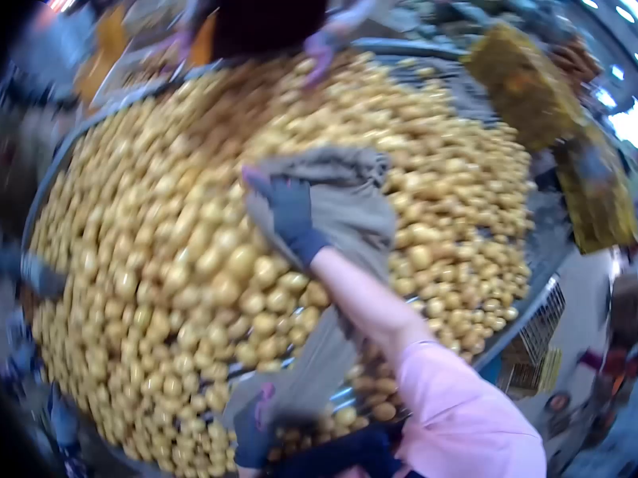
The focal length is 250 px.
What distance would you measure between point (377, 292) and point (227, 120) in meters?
0.46

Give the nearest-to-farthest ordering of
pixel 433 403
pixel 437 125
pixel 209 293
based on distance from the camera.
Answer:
pixel 433 403 < pixel 209 293 < pixel 437 125

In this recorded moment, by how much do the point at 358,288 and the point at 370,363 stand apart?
0.20 meters

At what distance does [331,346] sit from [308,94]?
0.54m

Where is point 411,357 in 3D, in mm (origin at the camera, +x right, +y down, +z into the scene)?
(101, 134, 238)

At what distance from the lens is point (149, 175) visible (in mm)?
411

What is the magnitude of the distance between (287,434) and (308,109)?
27.05 inches

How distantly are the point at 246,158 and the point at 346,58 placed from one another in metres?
0.45

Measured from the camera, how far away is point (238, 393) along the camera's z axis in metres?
0.37

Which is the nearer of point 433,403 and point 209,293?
point 433,403

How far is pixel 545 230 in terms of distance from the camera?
1.997ft

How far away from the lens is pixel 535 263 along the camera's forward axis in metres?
0.60

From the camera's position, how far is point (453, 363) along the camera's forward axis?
7.81 inches

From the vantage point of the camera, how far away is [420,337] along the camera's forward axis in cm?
26.4

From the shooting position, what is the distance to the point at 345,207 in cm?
44.0

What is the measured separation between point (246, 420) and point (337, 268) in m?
0.28

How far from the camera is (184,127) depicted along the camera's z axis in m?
0.46

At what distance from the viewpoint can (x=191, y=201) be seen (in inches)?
16.13

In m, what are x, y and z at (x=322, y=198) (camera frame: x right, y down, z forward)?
(0.006, -0.072, 0.436)

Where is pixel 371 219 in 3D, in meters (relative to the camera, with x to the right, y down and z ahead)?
(0.095, -0.036, 0.442)

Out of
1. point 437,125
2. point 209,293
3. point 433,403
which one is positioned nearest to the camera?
point 433,403

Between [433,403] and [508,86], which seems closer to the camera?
[433,403]
